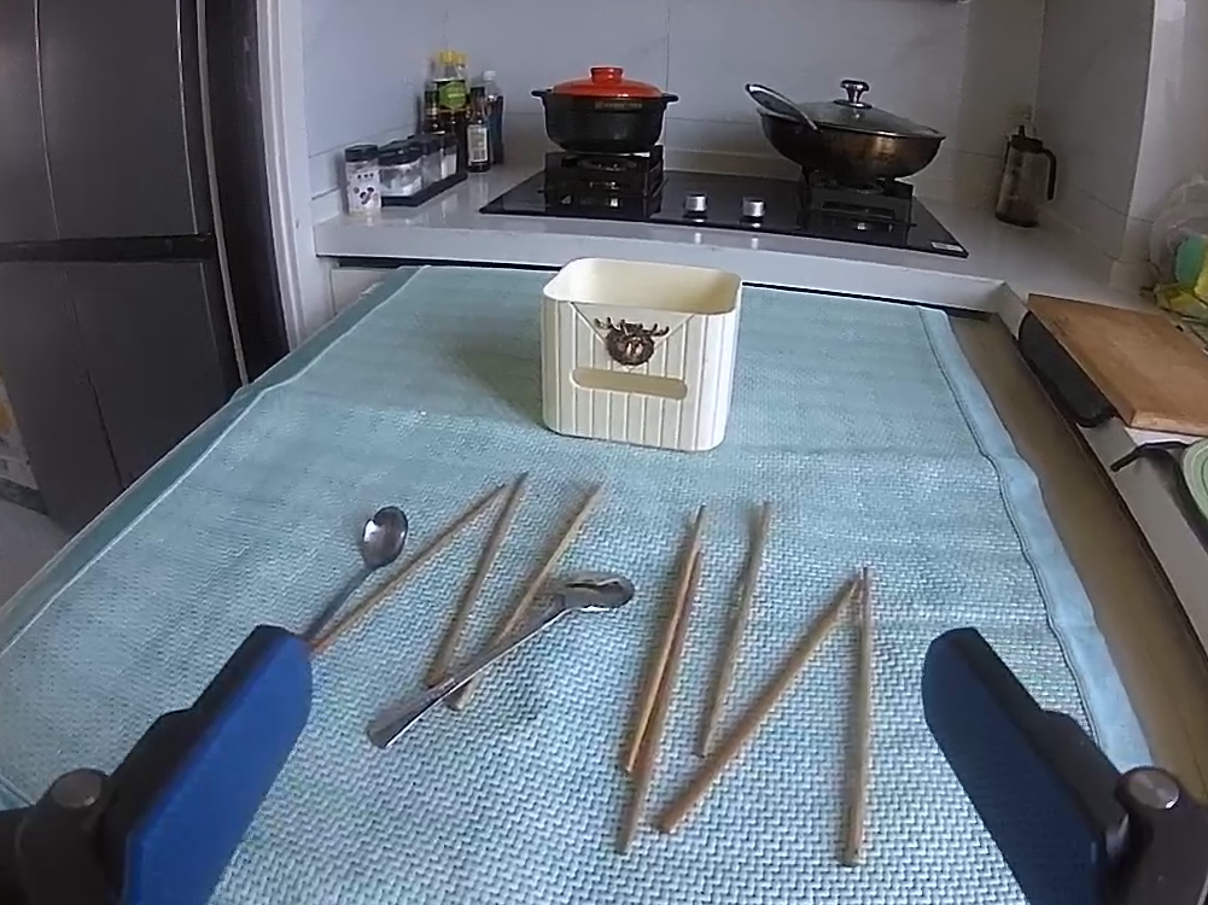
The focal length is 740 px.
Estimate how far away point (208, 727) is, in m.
0.079
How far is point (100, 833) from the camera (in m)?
0.057
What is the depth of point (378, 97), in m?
1.229
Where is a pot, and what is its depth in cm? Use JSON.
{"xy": [856, 144], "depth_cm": 105.8}
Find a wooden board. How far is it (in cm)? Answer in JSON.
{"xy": [1157, 378], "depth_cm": 60.8}
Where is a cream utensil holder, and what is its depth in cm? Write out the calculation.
Pixel: (641, 340)
Edges: (543, 345), (734, 362)
Size in the image = √((734 − 543)² + (362 − 345)²) = 192 px
Real size ≈ 16.0 cm
Depth = focal length × real size / size in the image = 740 × 16.0 / 192 = 61.7 cm
